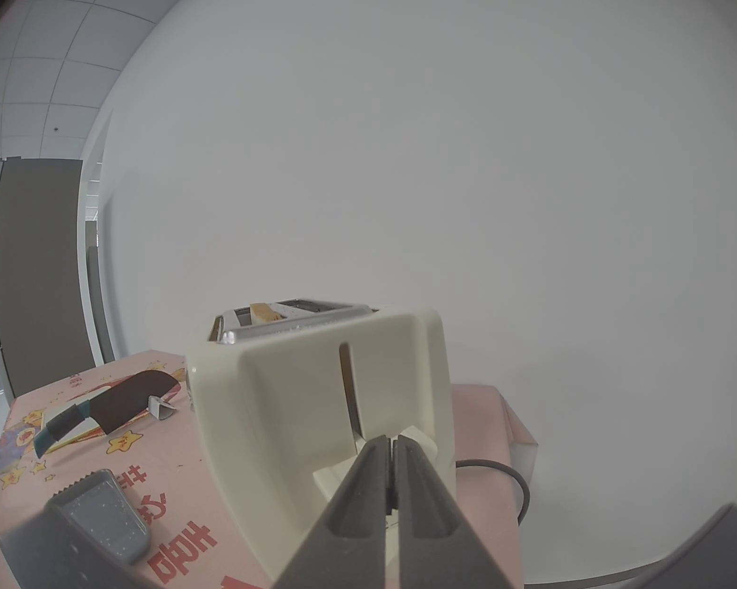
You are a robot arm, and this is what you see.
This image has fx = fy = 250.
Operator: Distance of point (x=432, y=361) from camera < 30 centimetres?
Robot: yes
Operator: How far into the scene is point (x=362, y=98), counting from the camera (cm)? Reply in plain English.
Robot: Relative to the camera, point (x=362, y=98) sits at a depth of 36.1 centimetres.
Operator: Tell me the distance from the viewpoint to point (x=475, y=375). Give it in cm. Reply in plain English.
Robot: Relative to the camera, point (x=475, y=375) sits at a depth of 34.5 centimetres.
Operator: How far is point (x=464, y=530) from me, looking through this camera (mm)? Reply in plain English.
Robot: The z-distance from the camera to point (x=464, y=530) is 40 millimetres.
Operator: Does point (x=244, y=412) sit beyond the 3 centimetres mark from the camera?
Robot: yes
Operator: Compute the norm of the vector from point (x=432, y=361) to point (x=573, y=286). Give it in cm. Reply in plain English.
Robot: Between point (x=432, y=361) and point (x=573, y=286), the distance is 30.7 centimetres.
